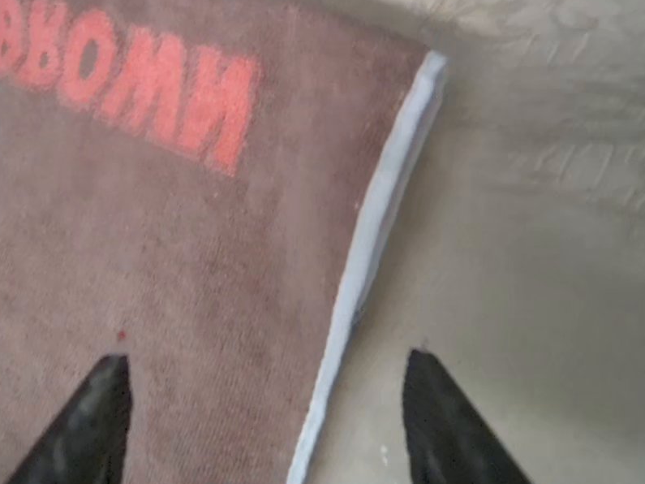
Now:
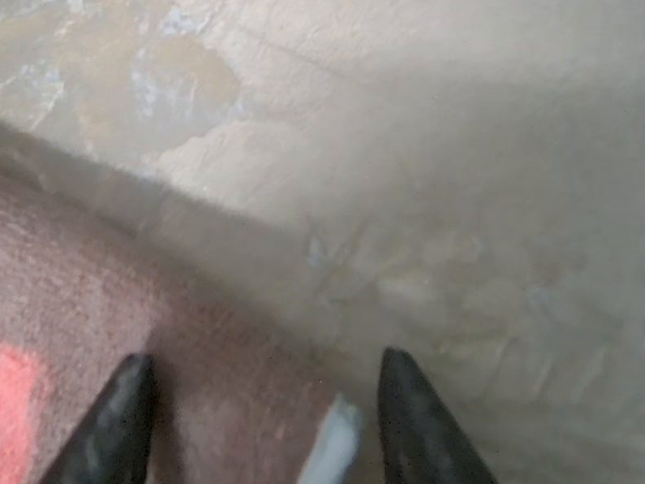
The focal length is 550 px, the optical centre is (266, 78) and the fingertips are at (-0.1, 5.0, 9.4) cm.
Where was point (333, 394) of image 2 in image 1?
[432, 53]
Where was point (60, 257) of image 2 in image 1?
[273, 0]
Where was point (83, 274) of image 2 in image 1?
[287, 6]
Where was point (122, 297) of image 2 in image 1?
[307, 17]
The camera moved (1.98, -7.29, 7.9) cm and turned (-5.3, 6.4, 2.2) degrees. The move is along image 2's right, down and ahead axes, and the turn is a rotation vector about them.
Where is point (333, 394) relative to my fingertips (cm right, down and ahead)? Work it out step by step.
Match in image 1: (432, 53)
Lens distortion: small
With the camera's turn undone = (432, 53) rotated by (5.3, -6.4, -2.2) degrees = (366, -2)
Shift in y = -2 - 394 = -396 px
Pixels from centre = -2 - 78 = -80 px
Depth = (focal length × move down - pixels from centre × move ahead) / shift = (550 × (-7.29) - (-80) × 7.9) / (-396) = (-4009.5 - (-632)) / (-396) = -3377.5 / (-396) = 8.5 cm
Right of the camera ≈ 1.1 cm
Down from the camera ≈ 4.6 cm
From the fingertips = (right, down, depth) - fingertips = (1.1, 4.6, 8.5) - (-0.1, 5.0, 9.4) = (1.2, -0.4, -0.9) cm
Between the fingers? yes
